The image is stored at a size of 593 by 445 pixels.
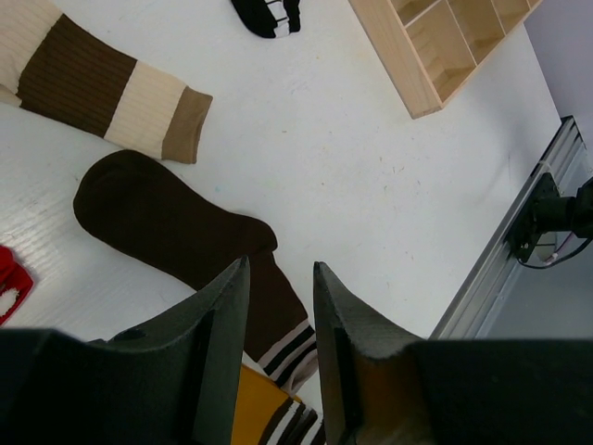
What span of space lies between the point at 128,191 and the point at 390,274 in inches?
13.26

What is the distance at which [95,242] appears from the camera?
0.303 meters

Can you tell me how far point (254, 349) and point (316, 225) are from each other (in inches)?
6.02

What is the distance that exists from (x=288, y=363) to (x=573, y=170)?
0.783m

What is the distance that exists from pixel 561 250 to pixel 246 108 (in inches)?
27.54

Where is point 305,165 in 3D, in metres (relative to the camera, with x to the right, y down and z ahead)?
(0.012, -0.068, 0.418)

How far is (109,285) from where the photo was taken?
308 mm

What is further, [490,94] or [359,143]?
[490,94]

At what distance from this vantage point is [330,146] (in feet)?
1.438

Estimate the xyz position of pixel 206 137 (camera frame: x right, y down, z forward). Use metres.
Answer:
(-0.088, -0.086, 0.358)

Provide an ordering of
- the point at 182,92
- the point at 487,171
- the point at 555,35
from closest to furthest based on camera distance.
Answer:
the point at 182,92, the point at 487,171, the point at 555,35

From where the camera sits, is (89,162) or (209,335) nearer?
(209,335)

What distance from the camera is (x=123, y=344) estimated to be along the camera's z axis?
0.063 m

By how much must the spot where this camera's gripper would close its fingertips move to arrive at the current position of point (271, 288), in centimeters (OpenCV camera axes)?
(-1.8, 4.9, 23.0)

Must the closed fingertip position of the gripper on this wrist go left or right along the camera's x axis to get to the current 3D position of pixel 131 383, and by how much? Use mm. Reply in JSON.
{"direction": "left", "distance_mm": 17}

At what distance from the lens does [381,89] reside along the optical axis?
48.8 centimetres

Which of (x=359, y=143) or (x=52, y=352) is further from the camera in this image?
(x=359, y=143)

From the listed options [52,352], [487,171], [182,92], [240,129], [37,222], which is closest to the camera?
[52,352]

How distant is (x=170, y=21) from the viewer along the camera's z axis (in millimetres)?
342

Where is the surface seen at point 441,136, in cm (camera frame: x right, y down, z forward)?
(22.4, -13.5, 55.2)

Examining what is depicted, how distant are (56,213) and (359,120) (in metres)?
0.349

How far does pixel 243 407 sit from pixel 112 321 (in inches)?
6.07

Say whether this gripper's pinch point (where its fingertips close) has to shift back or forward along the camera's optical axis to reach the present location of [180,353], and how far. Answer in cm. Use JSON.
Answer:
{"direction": "back", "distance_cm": 8.6}

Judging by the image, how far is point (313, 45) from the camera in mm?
431

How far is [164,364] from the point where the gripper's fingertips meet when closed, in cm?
9.4

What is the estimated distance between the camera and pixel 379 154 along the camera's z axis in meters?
0.481

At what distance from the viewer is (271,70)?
1.310ft
